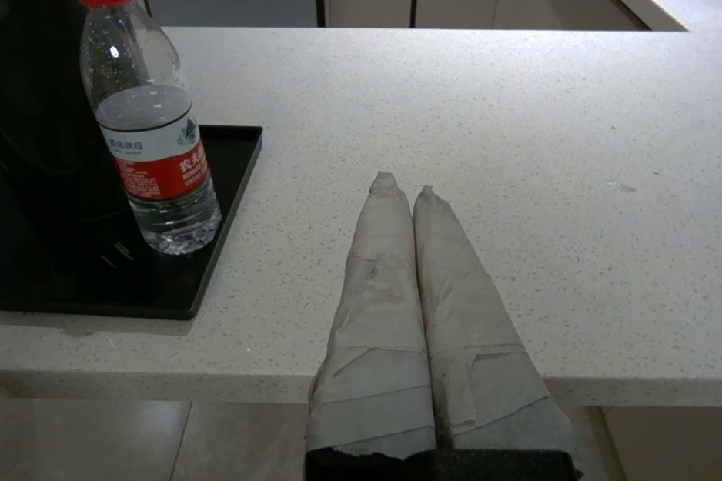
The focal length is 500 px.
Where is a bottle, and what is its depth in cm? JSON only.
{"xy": [138, 95], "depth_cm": 31.6}
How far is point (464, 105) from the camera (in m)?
0.591
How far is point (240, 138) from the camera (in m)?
0.533
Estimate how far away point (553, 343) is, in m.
0.352
